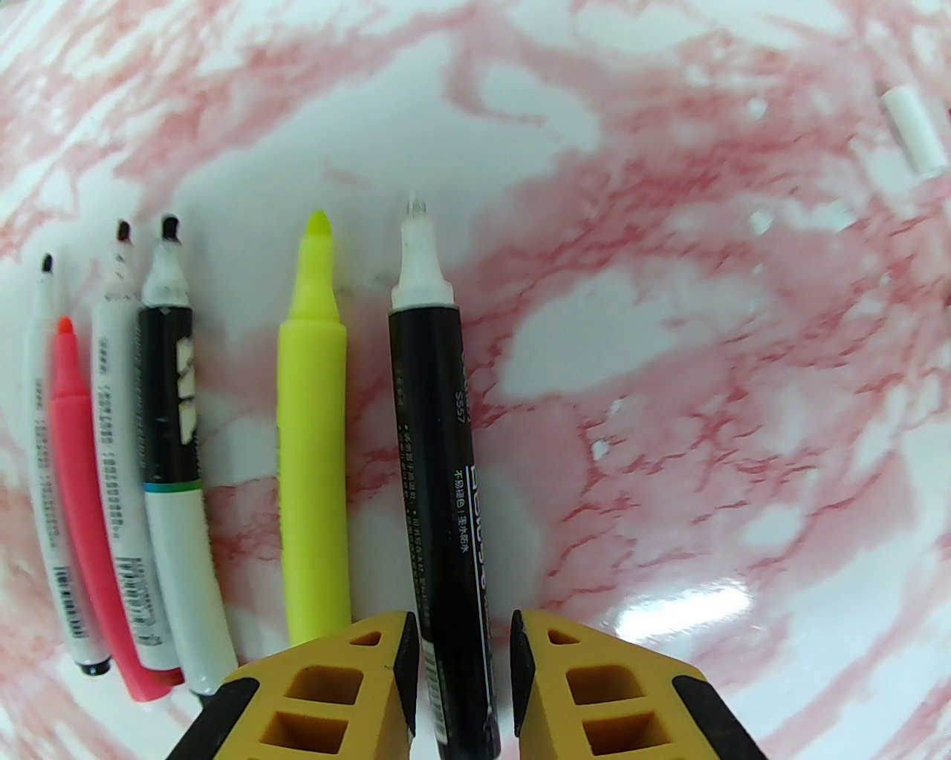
Query: What is the up/down distance the TCP must travel in the tool frame to align with the yellow pen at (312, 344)? Use a full sentence.
Result: The end-effector-frame vertical offset from the gripper line to the yellow pen comes out to 4.4 cm up.
Query: Is the yellow pen left or right of the robot hand? Use a full sentence.
Result: Relative to the end effector, the yellow pen falls on the left.
Query: Compute the distance along the gripper's forward axis from the finger tips to the yellow pen. Use a full sentence.
Result: Measured along the approach axis, the fingertips are short of the yellow pen by 3.2 cm.
